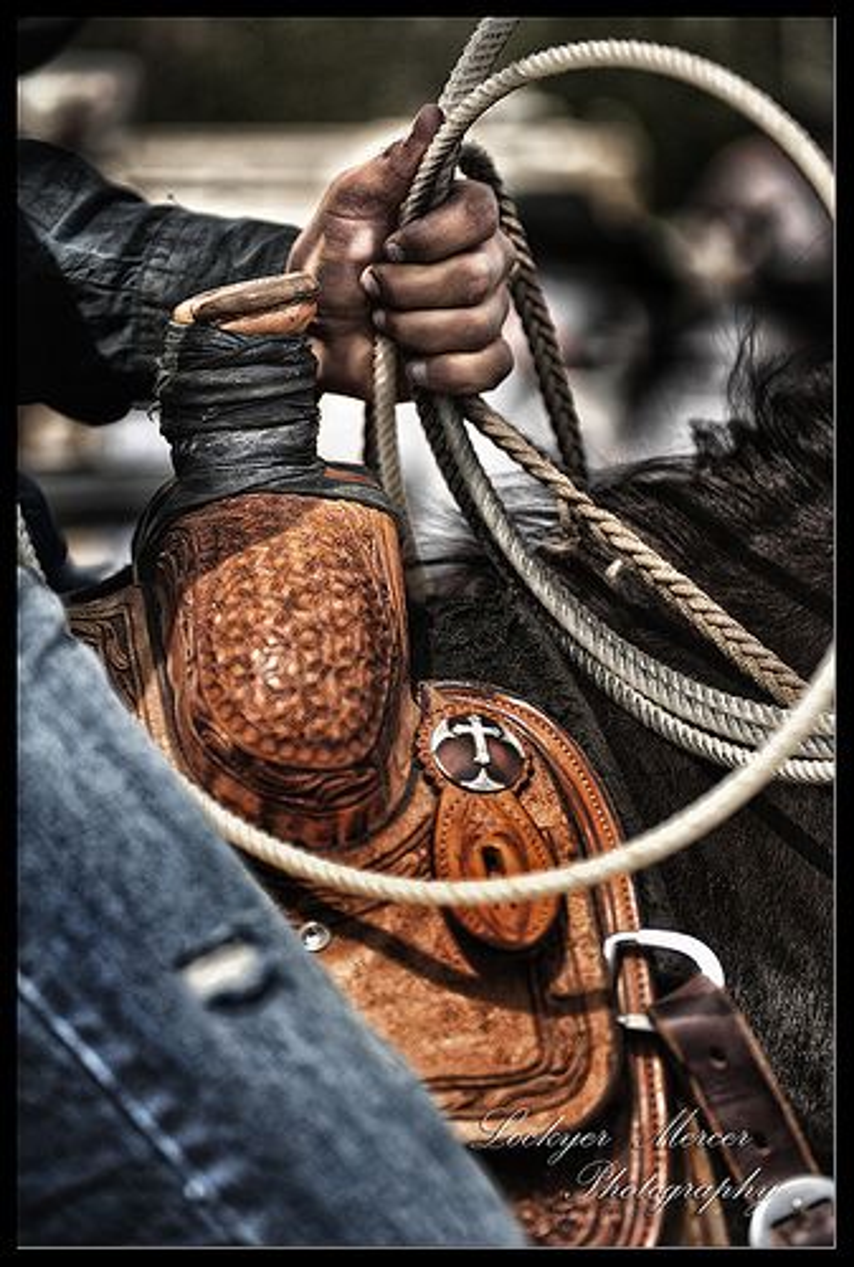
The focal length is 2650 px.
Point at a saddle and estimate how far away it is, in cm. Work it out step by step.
Location: (388, 791)
Edge pixels: (176, 312), (647, 1240)
Size in the image = sqrt((647 - 176)^2 + (1240 - 312)^2) = 1041 px
Real size ≈ 41.7 cm
Distance = focal length * real size / size in the image = 2650 * 41.7 / 1041 = 106.2 cm
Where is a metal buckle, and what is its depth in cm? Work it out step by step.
Location: (662, 943)
Edge pixels: (611, 974), (713, 951)
Size in the image = sqrt((713 - 611)^2 + (974 - 951)^2) = 105 px
Real size ≈ 4.2 cm
Distance = focal length * real size / size in the image = 2650 * 4.2 / 105 = 106.0 cm
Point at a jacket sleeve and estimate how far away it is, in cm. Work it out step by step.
Location: (112, 280)
Edge pixels: (19, 376), (183, 209)
Size in the image = sqrt((183 - 19)^2 + (376 - 209)^2) = 234 px
Real size ≈ 12.4 cm
Distance = focal length * real size / size in the image = 2650 * 12.4 / 234 = 140.4 cm
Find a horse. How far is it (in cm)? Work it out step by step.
Location: (758, 584)
Edge pixels: (652, 462), (819, 1161)
Size in the image = sqrt((819 - 652)^2 + (1161 - 462)^2) = 719 px
Real size ≈ 32.8 cm
Distance = focal length * real size / size in the image = 2650 * 32.8 / 719 = 120.9 cm
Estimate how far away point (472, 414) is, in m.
1.231
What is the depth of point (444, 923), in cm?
106.1
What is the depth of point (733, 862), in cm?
115.0
